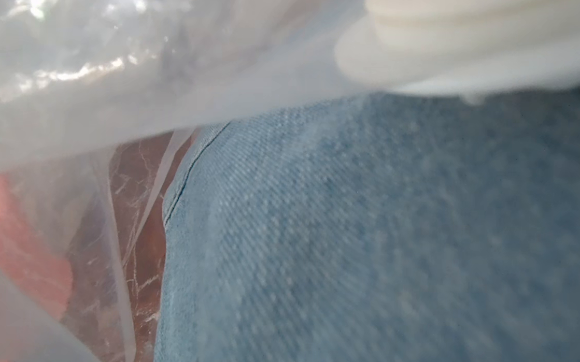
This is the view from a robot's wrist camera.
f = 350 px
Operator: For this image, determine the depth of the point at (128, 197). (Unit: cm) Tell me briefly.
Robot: The point at (128, 197) sits 39.2 cm from the camera.
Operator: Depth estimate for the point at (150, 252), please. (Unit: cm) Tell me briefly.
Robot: Seen from the camera, the point at (150, 252) lies at a depth of 33.6 cm.
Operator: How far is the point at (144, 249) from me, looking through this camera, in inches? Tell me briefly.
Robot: From the lens, the point at (144, 249) is about 13.4 in away.
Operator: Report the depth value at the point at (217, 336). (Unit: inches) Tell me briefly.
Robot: The distance between the lens and the point at (217, 336) is 3.1 in.
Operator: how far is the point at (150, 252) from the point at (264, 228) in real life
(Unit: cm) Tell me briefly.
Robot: The estimated distance from the point at (150, 252) to the point at (264, 228) is 28.1 cm.
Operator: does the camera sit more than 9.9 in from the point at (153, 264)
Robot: Yep
